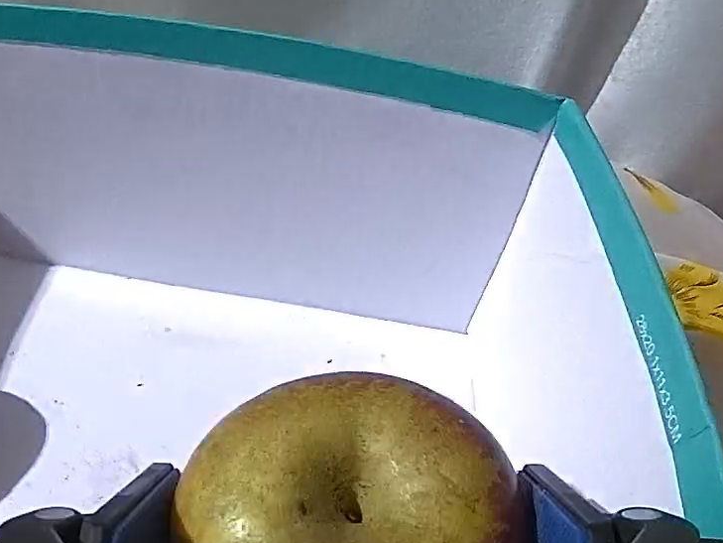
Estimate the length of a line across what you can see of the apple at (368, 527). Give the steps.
Physical size ≈ 5.9 cm
Opposite edges: (172, 527), (531, 527)
Apparent size = 531 − 172 = 359 px
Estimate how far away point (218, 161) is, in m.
0.240
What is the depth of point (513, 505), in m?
0.117
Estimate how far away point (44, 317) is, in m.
0.256
